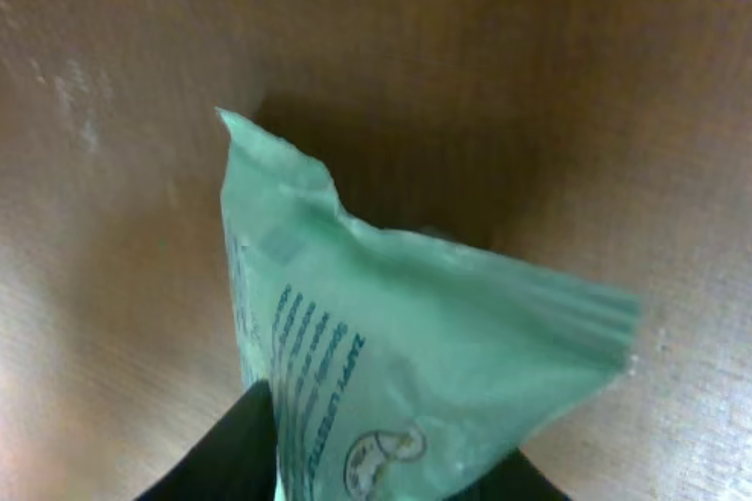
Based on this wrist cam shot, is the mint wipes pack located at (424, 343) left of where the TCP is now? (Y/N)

N

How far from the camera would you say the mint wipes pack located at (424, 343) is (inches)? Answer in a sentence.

The camera sees the mint wipes pack located at (424, 343) at a depth of 2.9 inches.

